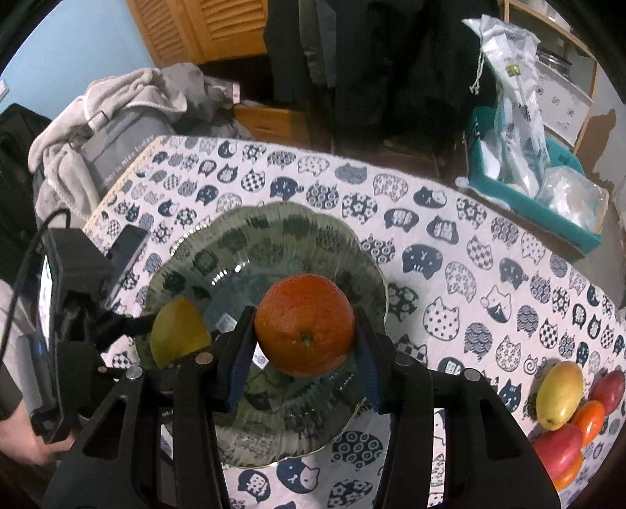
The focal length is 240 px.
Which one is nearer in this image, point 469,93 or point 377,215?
point 377,215

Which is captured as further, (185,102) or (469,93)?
(185,102)

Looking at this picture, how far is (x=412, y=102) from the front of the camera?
1.335 feet

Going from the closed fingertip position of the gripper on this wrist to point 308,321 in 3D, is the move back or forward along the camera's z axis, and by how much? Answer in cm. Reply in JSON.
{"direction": "back", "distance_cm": 4.1}

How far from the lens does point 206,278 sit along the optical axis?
27.1 centimetres

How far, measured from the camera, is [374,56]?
0.303 metres

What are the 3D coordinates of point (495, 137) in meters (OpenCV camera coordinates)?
(0.367, -0.221, 0.311)

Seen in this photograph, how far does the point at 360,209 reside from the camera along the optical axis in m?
0.267

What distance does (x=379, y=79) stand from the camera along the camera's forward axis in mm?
349

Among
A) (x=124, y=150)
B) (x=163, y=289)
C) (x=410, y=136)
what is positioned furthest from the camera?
(x=410, y=136)

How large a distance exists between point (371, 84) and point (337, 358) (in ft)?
1.502

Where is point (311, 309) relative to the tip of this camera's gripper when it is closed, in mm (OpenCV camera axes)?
(2, -15, -39)

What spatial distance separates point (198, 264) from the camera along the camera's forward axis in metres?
0.270

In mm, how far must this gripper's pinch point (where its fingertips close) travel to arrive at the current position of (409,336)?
106

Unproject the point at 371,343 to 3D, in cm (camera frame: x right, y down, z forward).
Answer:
(2.6, 3.4, 8.5)

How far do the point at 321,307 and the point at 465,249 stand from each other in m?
0.200

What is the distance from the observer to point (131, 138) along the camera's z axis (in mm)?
392

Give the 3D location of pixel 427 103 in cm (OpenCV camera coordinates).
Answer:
(26.1, -31.5, 38.5)

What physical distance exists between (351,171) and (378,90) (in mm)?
243

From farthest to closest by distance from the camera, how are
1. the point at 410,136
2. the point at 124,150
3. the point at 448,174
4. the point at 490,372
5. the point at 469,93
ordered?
the point at 410,136 > the point at 448,174 > the point at 124,150 > the point at 469,93 > the point at 490,372

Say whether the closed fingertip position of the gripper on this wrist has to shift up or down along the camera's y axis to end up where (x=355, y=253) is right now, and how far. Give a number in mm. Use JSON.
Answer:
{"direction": "up", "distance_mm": 36}

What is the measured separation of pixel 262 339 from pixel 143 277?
0.935 ft

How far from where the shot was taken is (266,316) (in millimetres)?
97

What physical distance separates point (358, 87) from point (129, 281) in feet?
1.665

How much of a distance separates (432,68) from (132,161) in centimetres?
66.1

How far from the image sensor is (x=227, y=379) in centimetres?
6.9

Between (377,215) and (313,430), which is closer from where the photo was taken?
(313,430)
